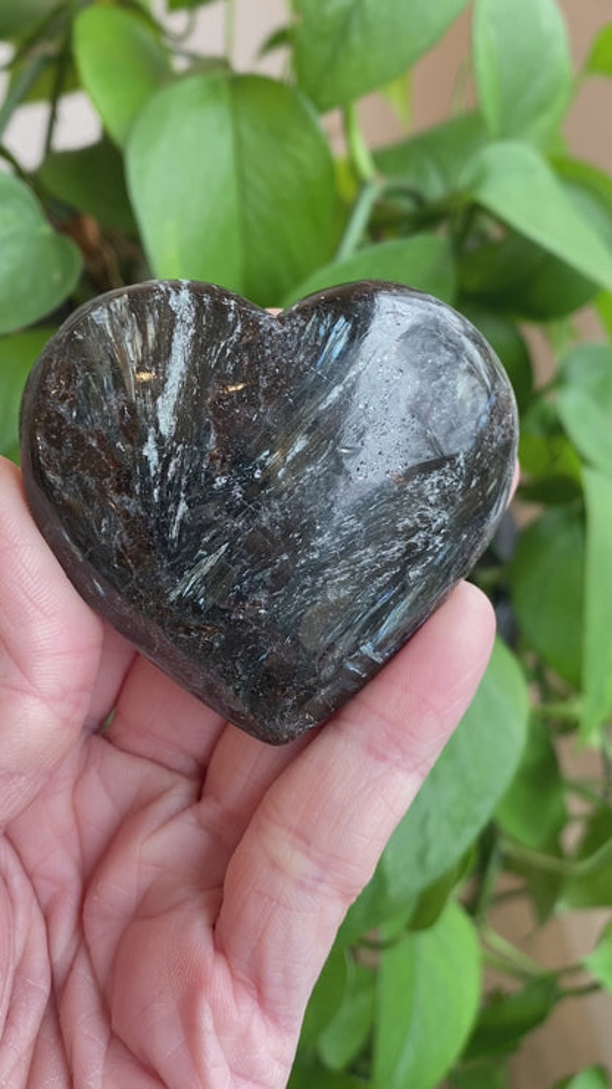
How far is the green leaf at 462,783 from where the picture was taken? 29.8 cm
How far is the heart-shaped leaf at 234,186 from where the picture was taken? 32.0 cm
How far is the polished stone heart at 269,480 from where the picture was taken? 25.5 cm
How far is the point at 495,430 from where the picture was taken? 25.9 cm
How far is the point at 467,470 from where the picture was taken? 25.8 cm
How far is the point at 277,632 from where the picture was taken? 25.9 cm
